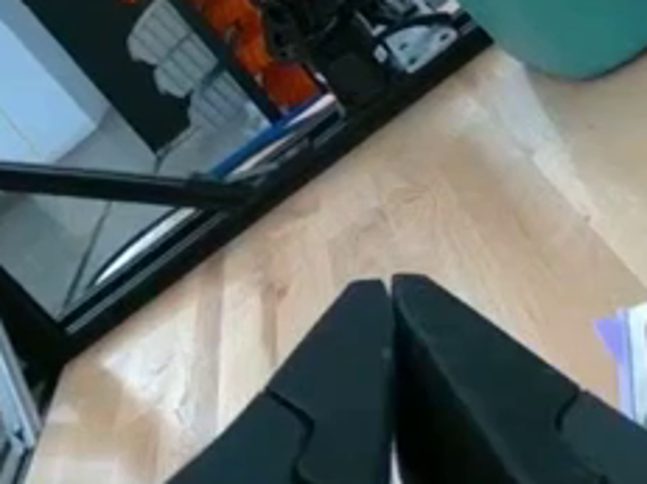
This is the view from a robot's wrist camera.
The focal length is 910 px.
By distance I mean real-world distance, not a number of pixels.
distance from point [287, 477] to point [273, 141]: 0.81 m
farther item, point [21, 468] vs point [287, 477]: point [21, 468]
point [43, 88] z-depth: 4.99 m
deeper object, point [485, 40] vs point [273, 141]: point [273, 141]
